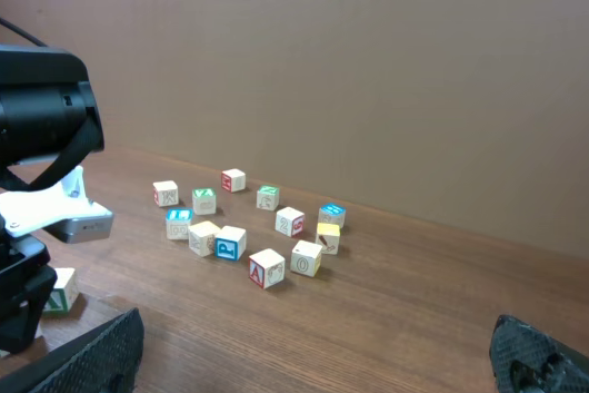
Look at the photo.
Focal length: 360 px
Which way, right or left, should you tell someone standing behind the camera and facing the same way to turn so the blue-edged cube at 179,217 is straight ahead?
left
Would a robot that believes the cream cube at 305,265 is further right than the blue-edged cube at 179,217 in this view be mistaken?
no
